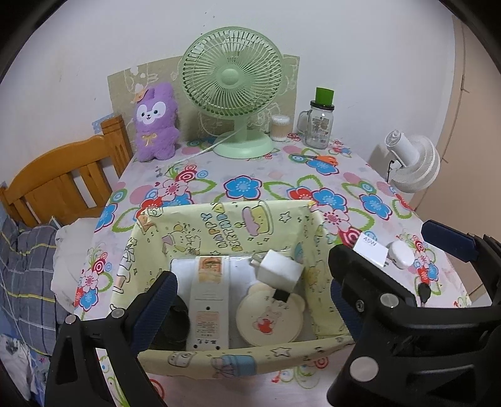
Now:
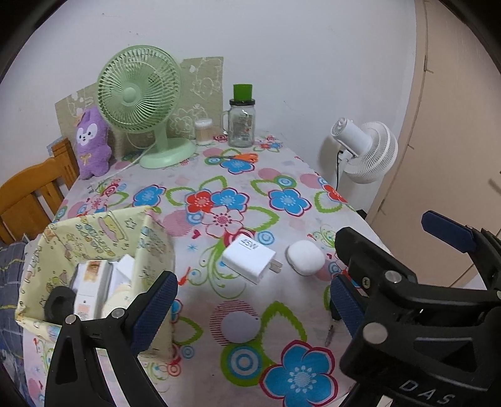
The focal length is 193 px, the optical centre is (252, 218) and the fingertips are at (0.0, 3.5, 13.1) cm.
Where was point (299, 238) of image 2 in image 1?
[393, 239]
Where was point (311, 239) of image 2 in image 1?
[400, 240]
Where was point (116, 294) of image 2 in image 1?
[252, 295]
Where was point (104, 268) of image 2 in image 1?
[229, 266]
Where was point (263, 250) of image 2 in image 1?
[380, 247]
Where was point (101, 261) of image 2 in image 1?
[221, 258]
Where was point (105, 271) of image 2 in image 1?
[229, 269]
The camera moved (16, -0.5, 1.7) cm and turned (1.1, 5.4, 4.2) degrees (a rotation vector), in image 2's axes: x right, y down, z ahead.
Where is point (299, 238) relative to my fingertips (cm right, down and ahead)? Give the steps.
Match in image 1: (393, 239)
Lens distortion: too large to triangulate
Estimated depth ≈ 29.3 cm
Right of the camera ≈ 7.3 cm
Down from the camera ≈ 3.1 cm
Offset = (right, down, depth) − fingertips = (7.3, 3.1, 29.3) − (0.0, 3.5, 13.1) = (7.3, -0.4, 16.2) cm
Between the fingers? no
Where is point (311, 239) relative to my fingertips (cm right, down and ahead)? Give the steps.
Match in image 1: (400, 240)
Lens distortion: too large to triangulate
Estimated depth ≈ 29.3 cm
Right of the camera ≈ 9.3 cm
Down from the camera ≈ 3.2 cm
Offset = (right, down, depth) − fingertips = (9.3, 3.2, 29.3) − (0.0, 3.5, 13.1) = (9.3, -0.3, 16.2) cm
Between the fingers? no
